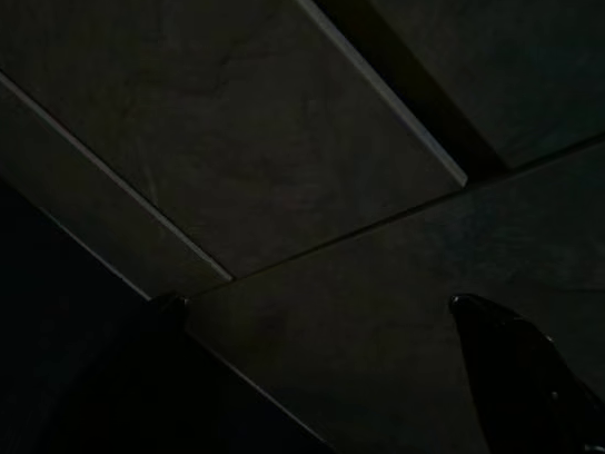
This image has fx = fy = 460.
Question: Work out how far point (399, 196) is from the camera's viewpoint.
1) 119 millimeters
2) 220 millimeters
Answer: 2)

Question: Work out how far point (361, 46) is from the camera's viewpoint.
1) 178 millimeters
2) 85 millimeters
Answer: 1)

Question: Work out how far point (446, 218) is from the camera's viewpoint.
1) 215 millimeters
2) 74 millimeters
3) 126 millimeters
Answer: 1)

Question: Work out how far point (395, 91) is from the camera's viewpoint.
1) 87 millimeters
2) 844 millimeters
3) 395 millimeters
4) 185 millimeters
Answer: 4)

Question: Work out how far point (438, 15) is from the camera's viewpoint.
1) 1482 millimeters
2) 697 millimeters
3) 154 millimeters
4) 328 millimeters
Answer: 3)

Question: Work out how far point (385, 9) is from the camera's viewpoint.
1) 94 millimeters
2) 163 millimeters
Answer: 2)

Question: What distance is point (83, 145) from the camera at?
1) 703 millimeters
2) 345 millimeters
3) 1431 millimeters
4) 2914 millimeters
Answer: 2)

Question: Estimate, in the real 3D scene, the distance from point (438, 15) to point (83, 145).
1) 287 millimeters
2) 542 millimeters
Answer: 1)

